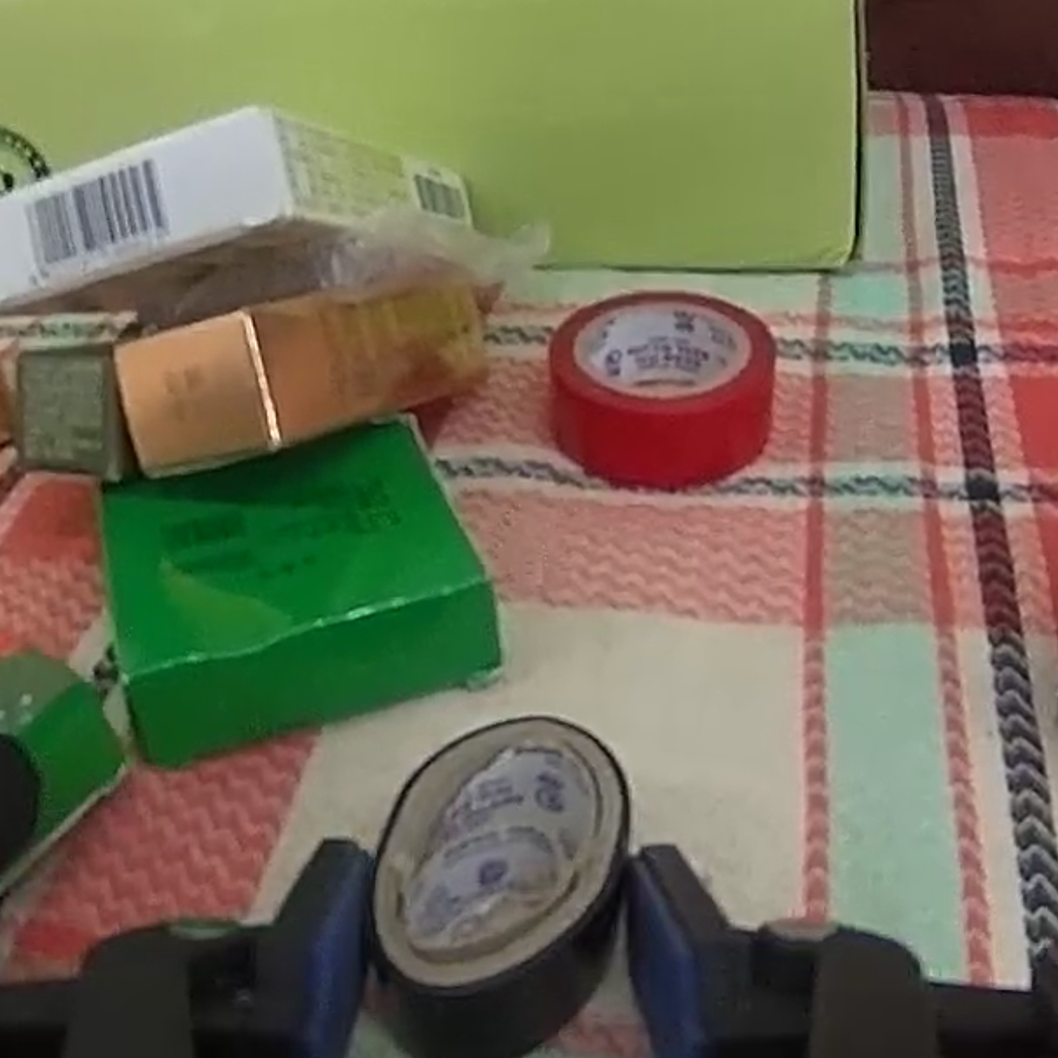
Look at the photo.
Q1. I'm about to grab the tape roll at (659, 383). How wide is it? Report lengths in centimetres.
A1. 4.4 centimetres

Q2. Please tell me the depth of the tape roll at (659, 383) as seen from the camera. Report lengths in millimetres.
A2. 254 millimetres

